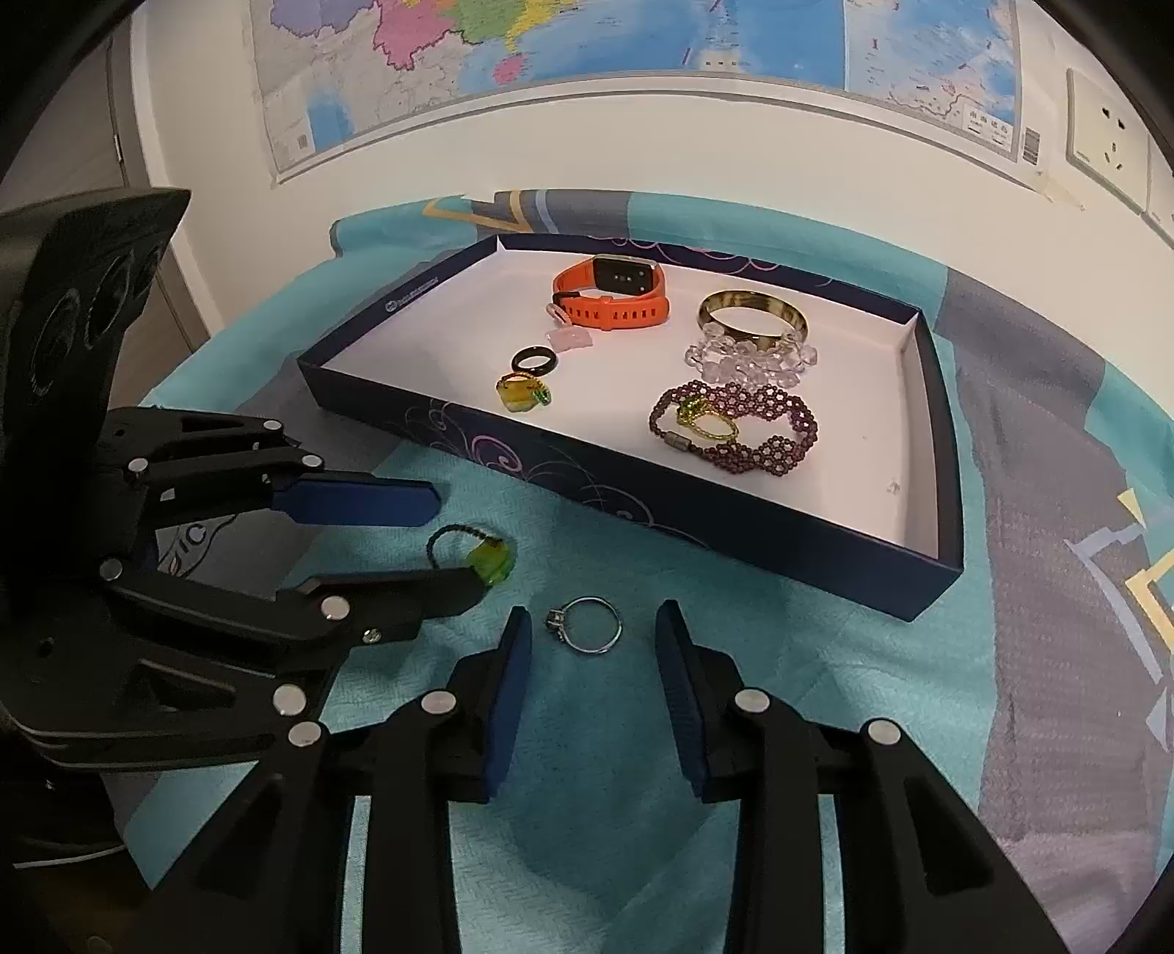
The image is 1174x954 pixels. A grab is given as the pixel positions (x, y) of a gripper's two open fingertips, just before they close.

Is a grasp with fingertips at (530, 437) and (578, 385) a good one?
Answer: No

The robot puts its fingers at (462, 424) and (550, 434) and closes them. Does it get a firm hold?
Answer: No

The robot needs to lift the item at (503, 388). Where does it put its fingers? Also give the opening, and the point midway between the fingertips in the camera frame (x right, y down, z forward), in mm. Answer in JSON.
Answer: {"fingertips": [[495, 426], [546, 376]], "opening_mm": 38, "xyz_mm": [-30, -48, 193]}

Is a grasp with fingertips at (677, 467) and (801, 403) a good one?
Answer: Yes

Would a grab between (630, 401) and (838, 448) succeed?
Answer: Yes

